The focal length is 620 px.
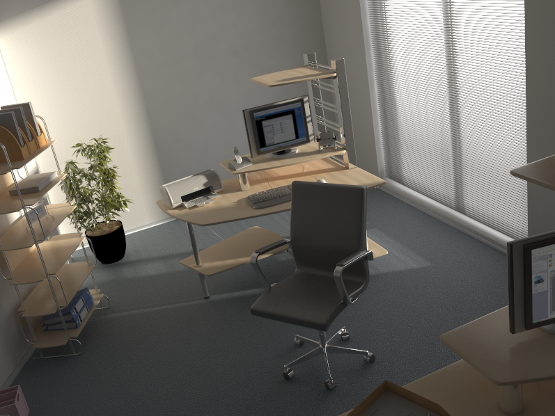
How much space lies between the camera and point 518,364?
2.18 m

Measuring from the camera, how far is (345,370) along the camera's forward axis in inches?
145

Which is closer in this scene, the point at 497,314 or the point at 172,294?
the point at 497,314

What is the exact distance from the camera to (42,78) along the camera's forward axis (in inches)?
212

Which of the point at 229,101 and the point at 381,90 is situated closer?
the point at 381,90

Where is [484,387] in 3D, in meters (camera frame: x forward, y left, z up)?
(2.33, -0.78, -0.67)

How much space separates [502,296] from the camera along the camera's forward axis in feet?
13.5

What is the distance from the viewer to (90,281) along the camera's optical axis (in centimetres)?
530

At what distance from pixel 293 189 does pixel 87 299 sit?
6.16ft

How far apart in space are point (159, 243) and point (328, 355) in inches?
97.1

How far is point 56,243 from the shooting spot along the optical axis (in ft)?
14.9

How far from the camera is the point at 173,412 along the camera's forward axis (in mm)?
3610

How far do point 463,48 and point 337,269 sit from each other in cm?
217

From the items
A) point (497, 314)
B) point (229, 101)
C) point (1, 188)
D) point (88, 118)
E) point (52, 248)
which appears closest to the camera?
point (497, 314)

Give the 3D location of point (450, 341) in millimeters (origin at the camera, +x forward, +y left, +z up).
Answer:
(2363, -661, -508)

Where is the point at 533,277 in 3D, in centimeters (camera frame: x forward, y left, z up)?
(218, -91, -24)

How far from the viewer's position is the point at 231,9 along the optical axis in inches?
230

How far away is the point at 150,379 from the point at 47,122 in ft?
8.98

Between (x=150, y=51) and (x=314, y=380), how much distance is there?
346 cm

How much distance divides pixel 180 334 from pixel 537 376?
2736mm

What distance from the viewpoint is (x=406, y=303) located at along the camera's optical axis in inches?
166

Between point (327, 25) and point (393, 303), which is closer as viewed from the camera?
point (393, 303)

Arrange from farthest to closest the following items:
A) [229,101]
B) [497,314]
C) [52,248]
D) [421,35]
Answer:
[229,101]
[421,35]
[52,248]
[497,314]
